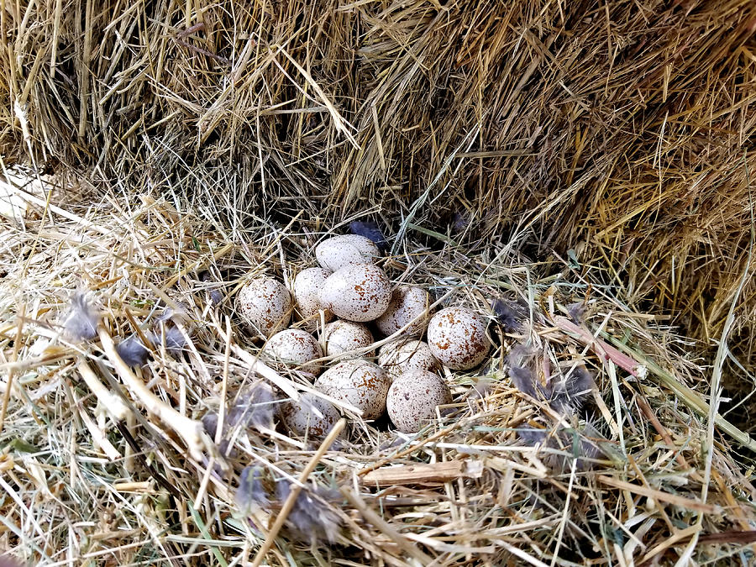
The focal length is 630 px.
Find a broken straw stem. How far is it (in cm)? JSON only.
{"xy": [154, 402], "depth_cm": 43.1}
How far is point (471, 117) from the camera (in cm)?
58.9
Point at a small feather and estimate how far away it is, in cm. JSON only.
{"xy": [311, 513], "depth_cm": 40.1}
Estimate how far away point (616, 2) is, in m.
0.510
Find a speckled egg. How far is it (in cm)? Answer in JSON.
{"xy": [357, 385], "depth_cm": 53.5}
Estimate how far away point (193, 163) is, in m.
0.667
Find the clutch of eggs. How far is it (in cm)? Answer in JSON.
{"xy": [349, 333], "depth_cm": 58.7}
